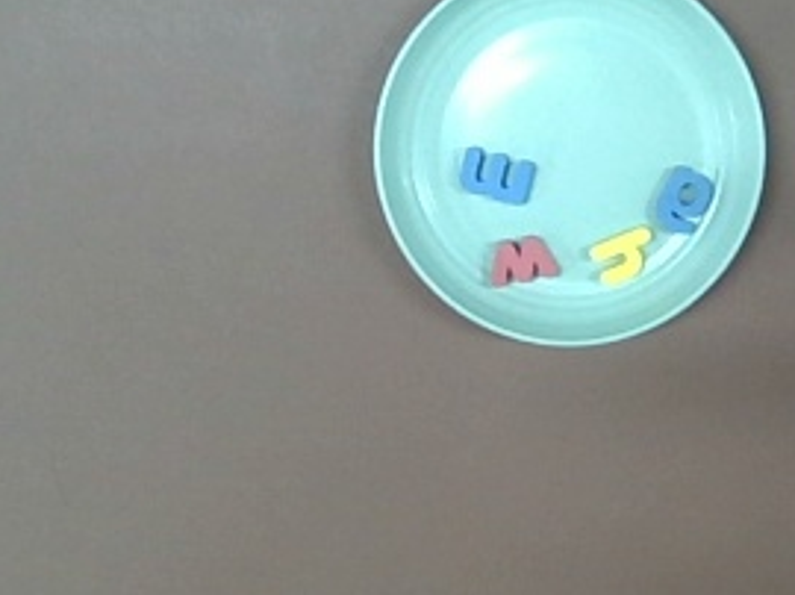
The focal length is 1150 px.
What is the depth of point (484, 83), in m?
0.594
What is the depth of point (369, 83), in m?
0.599
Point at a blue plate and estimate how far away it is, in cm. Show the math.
Pixel: (572, 119)
Edge pixels: (375, 151), (764, 151)
Apparent size = 764 - 375 = 389 px
Real size ≈ 19.9 cm
Depth = focal length × real size / apparent size = 1150 × 19.9 / 389 = 58.8 cm
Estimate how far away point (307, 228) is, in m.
0.616
